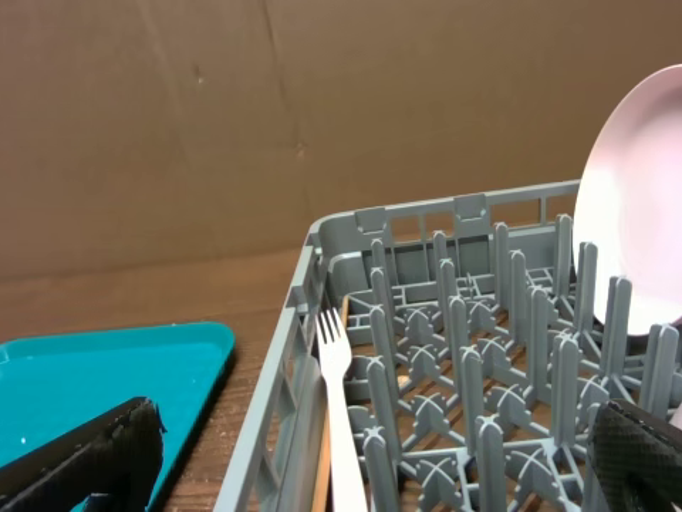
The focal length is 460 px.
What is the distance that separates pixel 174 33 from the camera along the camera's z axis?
1.784 feet

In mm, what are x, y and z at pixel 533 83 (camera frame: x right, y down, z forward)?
(224, -201, 518)

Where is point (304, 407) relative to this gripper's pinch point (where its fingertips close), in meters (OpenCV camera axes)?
(-0.029, 0.059, 0.194)

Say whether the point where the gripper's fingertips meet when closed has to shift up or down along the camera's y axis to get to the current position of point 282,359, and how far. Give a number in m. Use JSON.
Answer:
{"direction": "down", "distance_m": 0.023}

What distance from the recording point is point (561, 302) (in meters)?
0.391

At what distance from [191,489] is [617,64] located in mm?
589

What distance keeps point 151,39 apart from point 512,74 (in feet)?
1.380

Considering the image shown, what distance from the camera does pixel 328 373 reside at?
12.76 inches

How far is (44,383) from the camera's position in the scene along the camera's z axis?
466 mm

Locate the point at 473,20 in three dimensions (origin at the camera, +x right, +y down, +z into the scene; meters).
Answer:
(0.148, -0.261, 0.498)

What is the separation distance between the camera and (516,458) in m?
0.255

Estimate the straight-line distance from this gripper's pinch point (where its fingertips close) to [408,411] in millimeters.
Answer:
243

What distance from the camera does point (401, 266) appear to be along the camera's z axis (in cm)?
45.4

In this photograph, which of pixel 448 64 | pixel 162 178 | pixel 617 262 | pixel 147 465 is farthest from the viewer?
pixel 162 178

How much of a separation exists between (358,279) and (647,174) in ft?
0.858

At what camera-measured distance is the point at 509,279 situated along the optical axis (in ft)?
1.362

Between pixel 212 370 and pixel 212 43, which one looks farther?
pixel 212 43

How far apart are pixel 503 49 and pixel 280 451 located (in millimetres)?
479

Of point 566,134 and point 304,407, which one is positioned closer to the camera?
point 304,407

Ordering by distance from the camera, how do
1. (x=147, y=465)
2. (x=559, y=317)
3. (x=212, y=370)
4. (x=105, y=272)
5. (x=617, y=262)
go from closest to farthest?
(x=147, y=465) → (x=617, y=262) → (x=559, y=317) → (x=212, y=370) → (x=105, y=272)

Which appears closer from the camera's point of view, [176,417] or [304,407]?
[304,407]

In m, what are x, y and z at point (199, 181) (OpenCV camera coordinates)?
(-0.185, -0.099, 0.624)

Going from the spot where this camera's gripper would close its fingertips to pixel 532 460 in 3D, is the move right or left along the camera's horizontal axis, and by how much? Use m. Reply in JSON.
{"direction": "right", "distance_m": 0.097}

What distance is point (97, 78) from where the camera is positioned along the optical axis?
57.9 centimetres

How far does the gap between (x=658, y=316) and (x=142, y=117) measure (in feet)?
1.934

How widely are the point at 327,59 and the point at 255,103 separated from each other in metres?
0.104

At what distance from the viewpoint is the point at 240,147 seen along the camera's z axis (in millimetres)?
596
